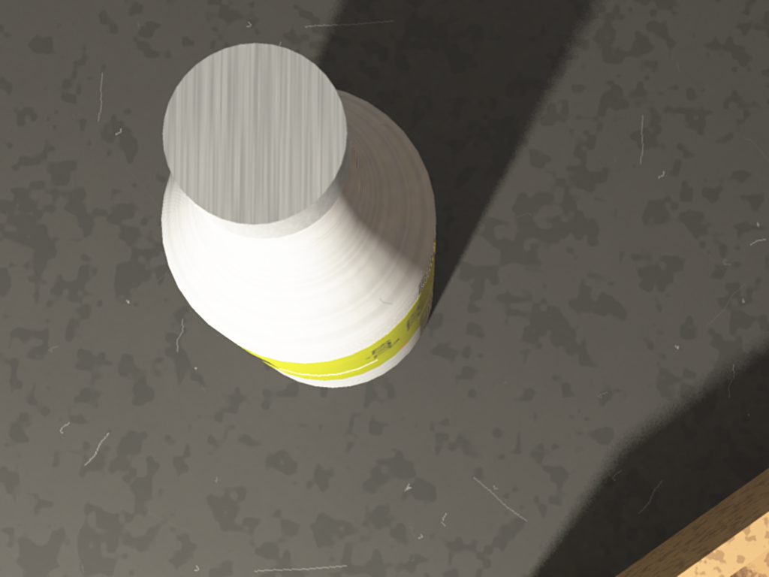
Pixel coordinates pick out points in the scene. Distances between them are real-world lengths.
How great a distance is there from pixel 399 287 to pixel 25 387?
0.609 ft

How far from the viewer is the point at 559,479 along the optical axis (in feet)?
1.61

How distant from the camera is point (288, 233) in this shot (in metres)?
0.28

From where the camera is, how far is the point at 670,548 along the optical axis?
18.37 inches

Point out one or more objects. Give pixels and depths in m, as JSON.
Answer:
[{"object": "bottle", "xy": [297, 216], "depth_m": 0.270}]

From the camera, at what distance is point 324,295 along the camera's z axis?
334 millimetres

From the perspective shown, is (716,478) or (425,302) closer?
(425,302)

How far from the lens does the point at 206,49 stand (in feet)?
1.67

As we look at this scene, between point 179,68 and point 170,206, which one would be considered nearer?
point 170,206

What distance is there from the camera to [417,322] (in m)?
0.44

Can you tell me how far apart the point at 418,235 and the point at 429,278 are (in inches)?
1.92

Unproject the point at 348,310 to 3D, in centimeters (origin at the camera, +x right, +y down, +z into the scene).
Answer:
(-0.7, 0.5, 34.4)

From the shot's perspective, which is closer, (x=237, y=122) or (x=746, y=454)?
(x=237, y=122)

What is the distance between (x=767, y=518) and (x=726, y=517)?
3.9 centimetres

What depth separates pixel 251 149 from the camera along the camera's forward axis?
0.883 ft

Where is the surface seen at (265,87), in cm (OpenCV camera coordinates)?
(-1.9, -3.3, 27.0)

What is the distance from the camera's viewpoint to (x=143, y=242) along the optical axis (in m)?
0.50
